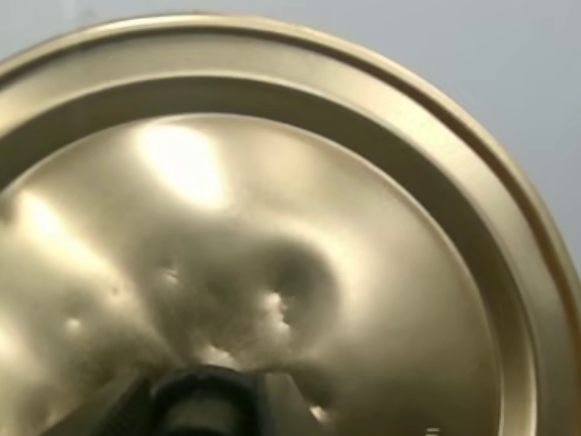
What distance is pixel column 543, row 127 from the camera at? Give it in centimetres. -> Somewhere near 38.4 cm.
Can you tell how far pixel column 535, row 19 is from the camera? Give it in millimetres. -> 385 mm from the camera.
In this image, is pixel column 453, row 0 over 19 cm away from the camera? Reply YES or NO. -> YES
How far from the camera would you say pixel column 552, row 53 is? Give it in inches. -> That's 15.3 in.
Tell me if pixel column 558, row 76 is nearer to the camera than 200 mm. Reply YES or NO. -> NO
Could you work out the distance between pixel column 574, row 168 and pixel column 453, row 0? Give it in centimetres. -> Straight line: 13.1 cm.
